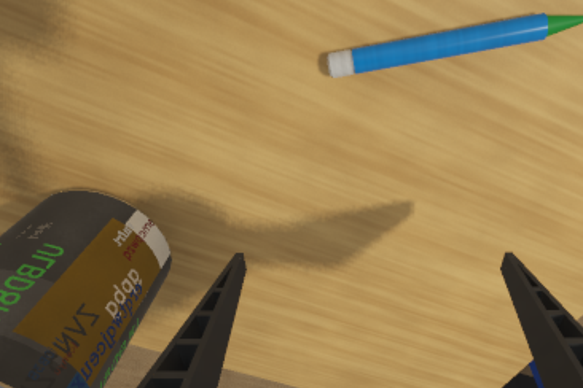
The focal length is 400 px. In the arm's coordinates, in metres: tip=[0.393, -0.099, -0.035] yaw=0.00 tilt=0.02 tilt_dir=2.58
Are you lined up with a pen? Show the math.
Pen: at (451, 43)
Where the gripper would land: (370, 187)
Gap right in the image ≈ 0.030 m
Gap up in the image ≈ 0.071 m
Image right, in the arm's axes = (cos(yaw), sin(yaw)) = (cos(0.00), sin(0.00)) = (1.000, 0.000)
Image up, in the arm's axes = (-sin(yaw), cos(yaw)) = (0.000, 1.000)
Move = gap right · image right + gap up · image up = 0.030 · (1.000, 0.000) + 0.071 · (0.000, 1.000) = (0.030, 0.071) m
New position = tip + move = (0.393, -0.099) + (0.030, 0.071) = (0.423, -0.028) m
Distance to move = √(0.030² + 0.071²) = 0.077 m
Lined up (within 0.02 m)? 0.077 ≥ 0.02, so no
